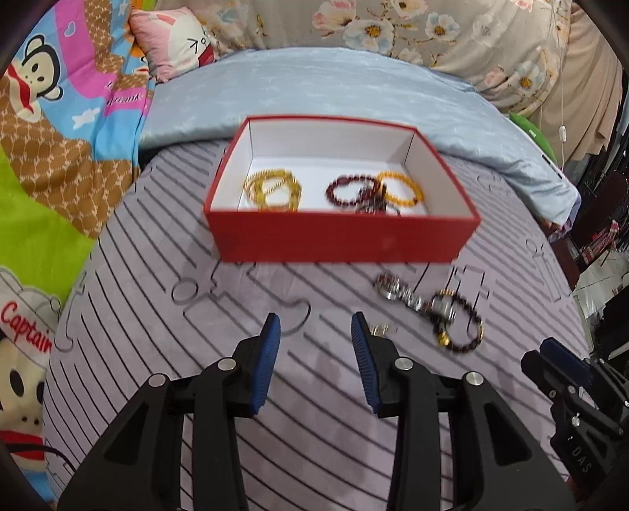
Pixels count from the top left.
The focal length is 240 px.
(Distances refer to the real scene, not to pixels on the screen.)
What is the direct line distance between the spot at pixel (494, 158) and the spot at pixel (321, 103)? Use a full sentence. -> The Euclidean distance from the spot at pixel (494, 158) to the spot at pixel (321, 103) measures 36.2 centimeters.
Is the spot at pixel (321, 103) more than 20 centimeters from where the picture was taken? True or false? -> True
how about the spot at pixel (307, 349), is it farther than 23 centimeters from the camera
True or false? -> False
Does the gap between the lens and the spot at pixel (494, 158) exceed 76 centimeters? True or false? -> False
Which would the camera see as farther away: the spot at pixel (480, 271) or the spot at pixel (215, 60)? Use a full sentence. -> Comparing the spot at pixel (480, 271) with the spot at pixel (215, 60), the object at greater depth is the spot at pixel (215, 60).
